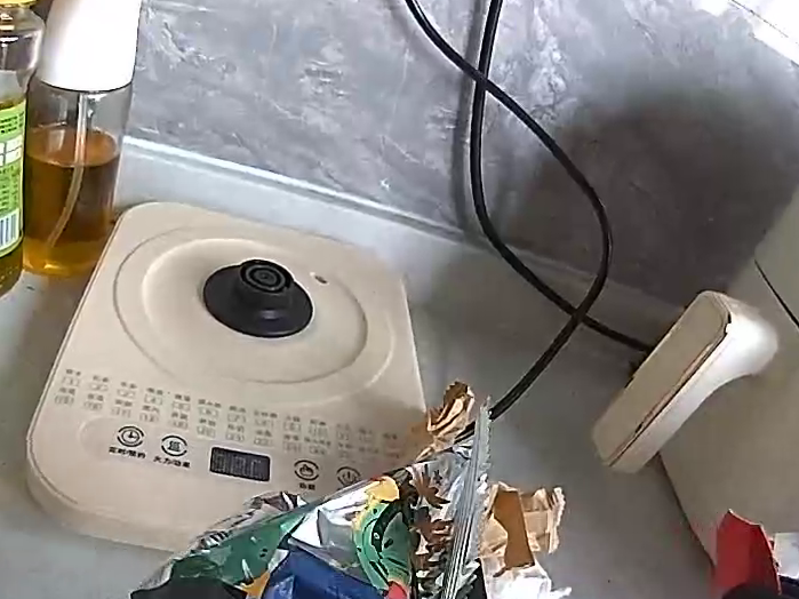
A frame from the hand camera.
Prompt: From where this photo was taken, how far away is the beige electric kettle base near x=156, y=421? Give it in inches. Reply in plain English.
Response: In camera coordinates, the beige electric kettle base near x=156, y=421 has a depth of 10.4 inches.

